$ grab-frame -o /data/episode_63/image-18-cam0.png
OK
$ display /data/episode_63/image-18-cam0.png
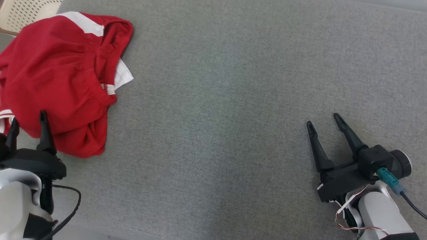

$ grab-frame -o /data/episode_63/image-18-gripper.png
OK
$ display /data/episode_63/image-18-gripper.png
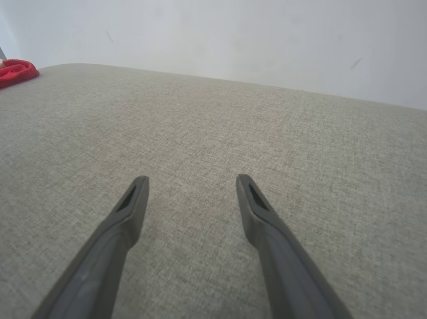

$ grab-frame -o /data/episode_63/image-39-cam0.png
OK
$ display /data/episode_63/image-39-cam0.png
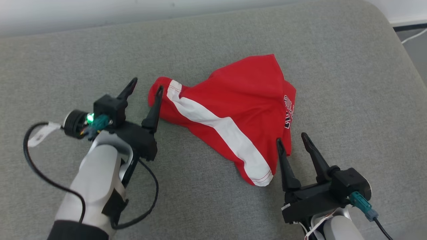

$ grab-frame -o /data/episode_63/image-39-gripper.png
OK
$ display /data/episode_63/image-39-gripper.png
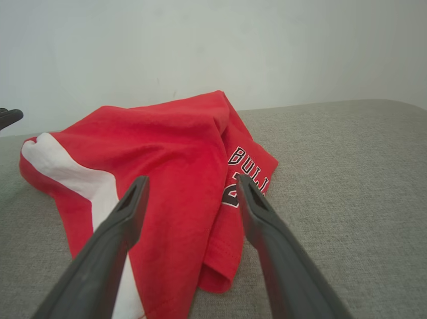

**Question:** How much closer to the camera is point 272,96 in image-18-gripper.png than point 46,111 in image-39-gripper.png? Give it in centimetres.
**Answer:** 30.5 cm.

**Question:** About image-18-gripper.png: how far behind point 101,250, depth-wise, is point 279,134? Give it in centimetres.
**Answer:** 10.6 cm.

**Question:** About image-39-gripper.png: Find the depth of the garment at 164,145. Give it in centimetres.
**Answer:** 17.0 cm.

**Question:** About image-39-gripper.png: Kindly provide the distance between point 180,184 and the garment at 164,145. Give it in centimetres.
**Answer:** 3.5 cm.

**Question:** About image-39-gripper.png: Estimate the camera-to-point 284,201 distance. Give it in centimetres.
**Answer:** 19.3 cm.

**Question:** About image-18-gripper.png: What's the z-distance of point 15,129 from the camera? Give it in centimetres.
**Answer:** 18.9 cm.

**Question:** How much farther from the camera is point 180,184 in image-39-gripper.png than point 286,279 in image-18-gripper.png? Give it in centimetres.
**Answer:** 9.6 cm.

